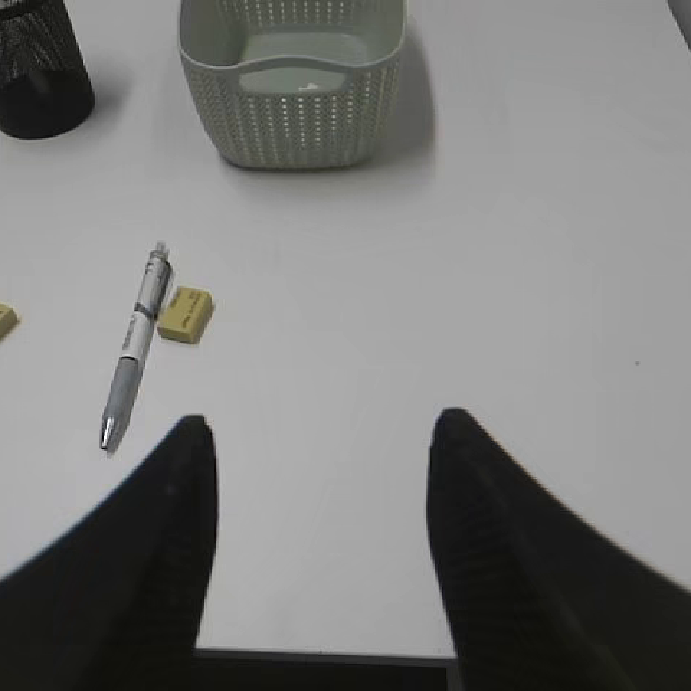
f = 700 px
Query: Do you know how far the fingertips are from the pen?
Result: Approx. 11.6 in
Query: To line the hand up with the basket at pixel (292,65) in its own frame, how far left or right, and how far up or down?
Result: Left 0.5 in; up 1.4 in
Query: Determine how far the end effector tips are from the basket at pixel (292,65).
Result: Approx. 14.2 in
